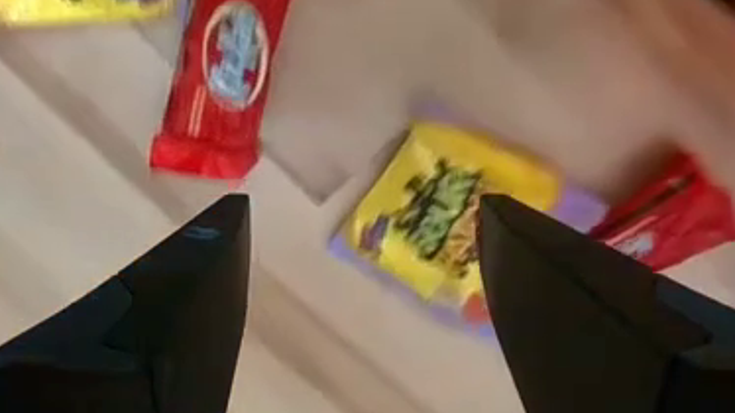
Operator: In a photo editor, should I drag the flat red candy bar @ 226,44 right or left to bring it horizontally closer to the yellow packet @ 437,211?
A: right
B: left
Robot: A: right
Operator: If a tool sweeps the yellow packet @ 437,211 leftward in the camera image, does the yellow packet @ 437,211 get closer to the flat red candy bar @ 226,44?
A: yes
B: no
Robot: A: yes
